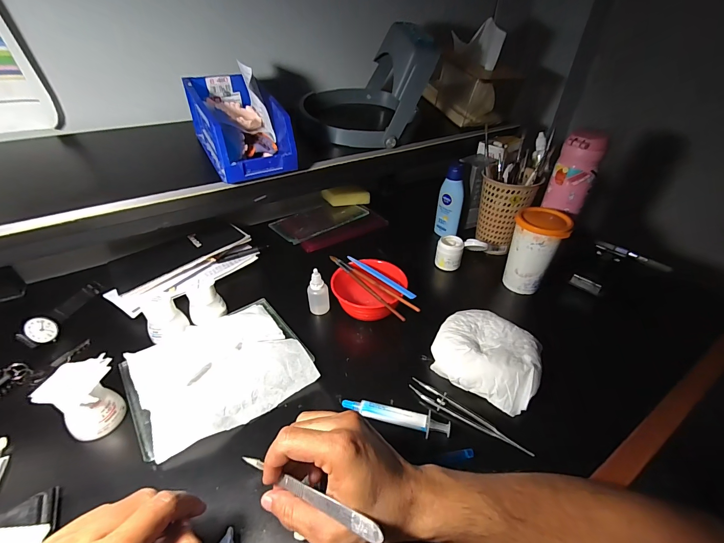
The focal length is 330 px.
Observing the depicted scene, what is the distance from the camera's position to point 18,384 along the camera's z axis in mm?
402

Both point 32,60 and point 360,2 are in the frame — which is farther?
point 360,2

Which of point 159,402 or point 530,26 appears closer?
point 159,402

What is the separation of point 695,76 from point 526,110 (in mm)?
341

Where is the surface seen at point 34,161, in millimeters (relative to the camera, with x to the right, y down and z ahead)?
(-482, -161, 479)

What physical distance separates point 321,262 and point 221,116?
0.943ft

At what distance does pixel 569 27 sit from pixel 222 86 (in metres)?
0.851

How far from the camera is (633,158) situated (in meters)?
0.873

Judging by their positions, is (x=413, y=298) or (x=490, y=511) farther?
(x=413, y=298)

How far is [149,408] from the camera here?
358 millimetres

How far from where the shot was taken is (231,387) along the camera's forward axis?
15.22 inches

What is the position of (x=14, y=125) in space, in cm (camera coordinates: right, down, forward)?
(-48.3, -20.4, 45.4)

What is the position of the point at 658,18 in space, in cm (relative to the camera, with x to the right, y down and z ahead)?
(64.8, -55.4, 71.4)

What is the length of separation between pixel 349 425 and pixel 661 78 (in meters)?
1.013

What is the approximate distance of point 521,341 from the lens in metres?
0.408

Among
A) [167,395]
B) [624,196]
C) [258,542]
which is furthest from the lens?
[624,196]

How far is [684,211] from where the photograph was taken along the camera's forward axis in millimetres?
801

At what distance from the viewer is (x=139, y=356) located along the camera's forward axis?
0.403 metres

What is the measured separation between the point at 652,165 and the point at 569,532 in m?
0.967

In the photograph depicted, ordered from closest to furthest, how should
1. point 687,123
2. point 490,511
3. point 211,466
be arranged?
point 490,511 → point 211,466 → point 687,123

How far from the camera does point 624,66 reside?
80.2 cm

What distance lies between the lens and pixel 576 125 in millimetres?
954

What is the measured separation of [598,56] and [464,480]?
1.078 metres
